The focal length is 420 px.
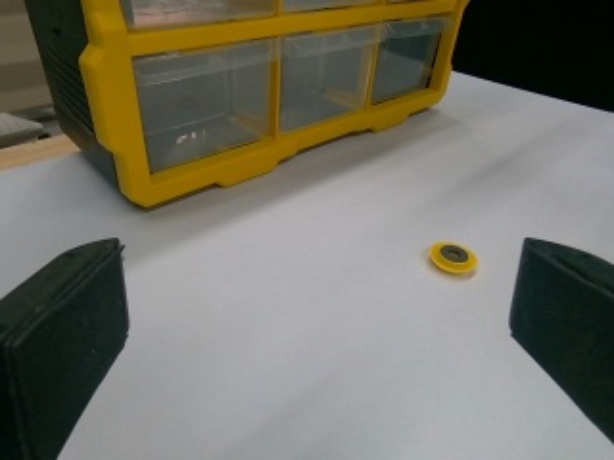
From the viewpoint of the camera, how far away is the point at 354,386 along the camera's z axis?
0.196 m

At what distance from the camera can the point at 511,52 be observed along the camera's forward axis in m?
0.747

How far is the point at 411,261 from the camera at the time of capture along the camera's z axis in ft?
0.904

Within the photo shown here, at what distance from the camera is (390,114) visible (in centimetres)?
44.7

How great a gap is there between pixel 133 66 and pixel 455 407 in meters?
0.248

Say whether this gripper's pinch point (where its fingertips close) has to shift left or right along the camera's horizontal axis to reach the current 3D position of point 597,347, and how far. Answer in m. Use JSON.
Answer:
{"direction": "right", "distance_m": 0.045}

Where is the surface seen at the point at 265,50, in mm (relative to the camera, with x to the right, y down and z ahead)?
(-31, -130, 301)

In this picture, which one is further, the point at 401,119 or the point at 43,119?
the point at 43,119

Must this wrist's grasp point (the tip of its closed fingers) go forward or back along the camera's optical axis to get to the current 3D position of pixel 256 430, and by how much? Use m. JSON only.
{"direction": "forward", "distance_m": 0.061}

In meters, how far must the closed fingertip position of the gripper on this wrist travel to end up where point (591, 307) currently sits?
0.063

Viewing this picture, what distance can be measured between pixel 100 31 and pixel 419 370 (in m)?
0.242

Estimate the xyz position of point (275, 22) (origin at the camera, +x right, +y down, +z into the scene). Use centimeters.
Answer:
(-2.3, -15.0, 29.8)

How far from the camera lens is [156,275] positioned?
0.807 feet

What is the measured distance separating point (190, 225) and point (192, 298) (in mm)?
73

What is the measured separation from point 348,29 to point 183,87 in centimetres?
15.6

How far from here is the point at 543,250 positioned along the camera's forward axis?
0.264ft

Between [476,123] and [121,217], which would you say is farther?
[476,123]

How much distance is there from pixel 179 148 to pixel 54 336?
25.8cm

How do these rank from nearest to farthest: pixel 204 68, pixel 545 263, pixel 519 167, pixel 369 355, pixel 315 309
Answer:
pixel 545 263
pixel 369 355
pixel 315 309
pixel 204 68
pixel 519 167

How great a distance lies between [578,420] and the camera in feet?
0.636

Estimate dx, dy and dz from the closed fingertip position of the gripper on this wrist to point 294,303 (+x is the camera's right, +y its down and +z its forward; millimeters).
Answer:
(-8, 34, 122)

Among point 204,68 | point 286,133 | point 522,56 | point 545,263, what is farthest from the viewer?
point 522,56

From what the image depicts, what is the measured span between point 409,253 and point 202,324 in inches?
5.62

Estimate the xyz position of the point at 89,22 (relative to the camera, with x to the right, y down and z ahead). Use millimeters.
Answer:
(-118, -113, 216)

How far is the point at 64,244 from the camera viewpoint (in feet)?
0.858

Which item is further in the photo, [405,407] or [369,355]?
[369,355]

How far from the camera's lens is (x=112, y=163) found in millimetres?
282
